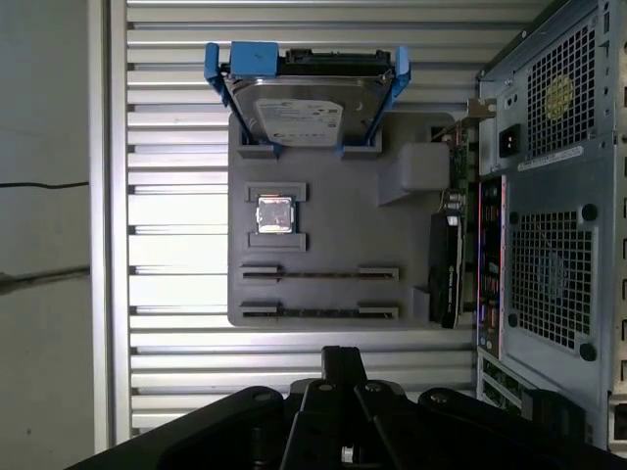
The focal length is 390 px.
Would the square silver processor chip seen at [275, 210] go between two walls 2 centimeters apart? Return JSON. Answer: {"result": false}
